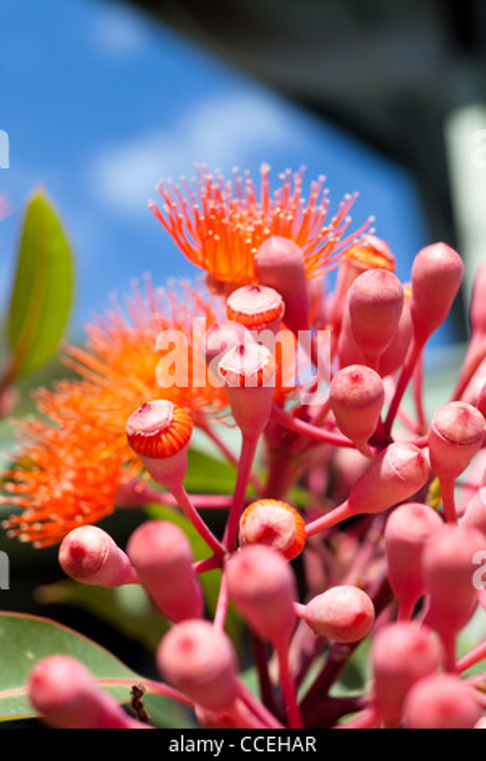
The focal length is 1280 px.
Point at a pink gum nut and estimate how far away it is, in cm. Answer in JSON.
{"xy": [379, 484], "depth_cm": 23.3}
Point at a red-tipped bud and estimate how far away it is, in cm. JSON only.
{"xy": [409, 551], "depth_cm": 21.3}
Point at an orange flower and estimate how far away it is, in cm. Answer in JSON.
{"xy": [251, 221], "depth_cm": 27.5}
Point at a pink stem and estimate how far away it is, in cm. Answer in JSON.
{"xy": [240, 491], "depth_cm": 24.1}
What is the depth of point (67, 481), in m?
0.28
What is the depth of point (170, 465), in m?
0.23
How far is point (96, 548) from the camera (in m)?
0.23
